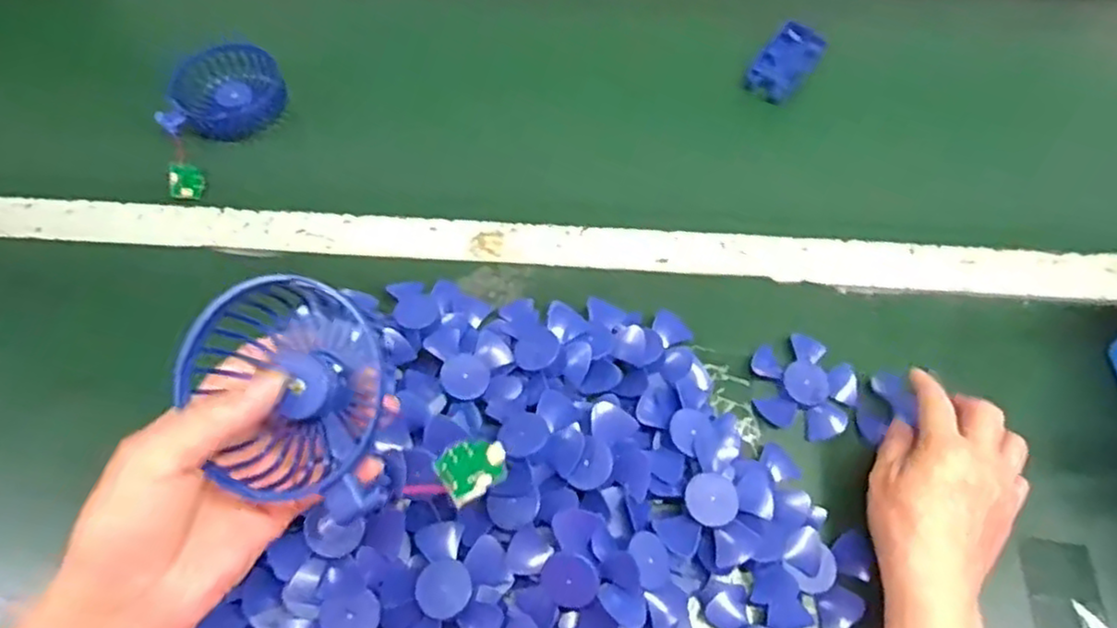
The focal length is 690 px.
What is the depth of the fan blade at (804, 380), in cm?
47.4
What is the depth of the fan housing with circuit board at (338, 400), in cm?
29.4
